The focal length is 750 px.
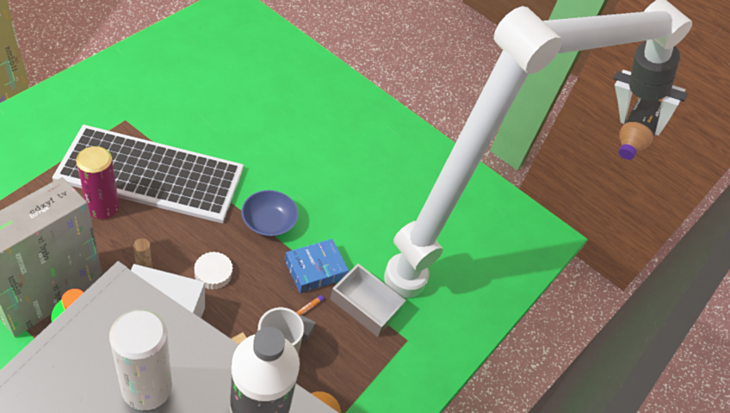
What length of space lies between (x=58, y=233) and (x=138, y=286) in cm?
21.7

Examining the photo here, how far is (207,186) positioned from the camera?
1333mm

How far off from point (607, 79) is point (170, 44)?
1.186m

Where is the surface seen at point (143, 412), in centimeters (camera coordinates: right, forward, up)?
(-23.8, 80.7, -22.1)

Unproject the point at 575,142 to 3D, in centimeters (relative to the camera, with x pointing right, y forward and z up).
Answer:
(63.3, 226.3, 19.3)

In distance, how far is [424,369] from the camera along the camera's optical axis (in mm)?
1206

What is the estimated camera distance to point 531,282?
1342 mm

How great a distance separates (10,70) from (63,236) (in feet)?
5.044

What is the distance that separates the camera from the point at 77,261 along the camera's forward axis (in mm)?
1116

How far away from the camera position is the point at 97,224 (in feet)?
4.148

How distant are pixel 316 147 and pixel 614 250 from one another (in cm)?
132.9

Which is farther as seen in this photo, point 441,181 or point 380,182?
point 380,182

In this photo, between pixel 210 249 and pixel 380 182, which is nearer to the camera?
pixel 210 249

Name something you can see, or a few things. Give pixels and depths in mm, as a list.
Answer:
- box (316, 265): 1255 mm
- cap (213, 270): 1228 mm
- can (98, 181): 1189 mm

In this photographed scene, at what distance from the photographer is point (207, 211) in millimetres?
1301

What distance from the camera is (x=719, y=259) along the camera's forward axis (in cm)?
68.5

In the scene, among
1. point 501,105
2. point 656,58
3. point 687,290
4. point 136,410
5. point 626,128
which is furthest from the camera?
point 626,128

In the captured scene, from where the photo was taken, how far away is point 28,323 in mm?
1126
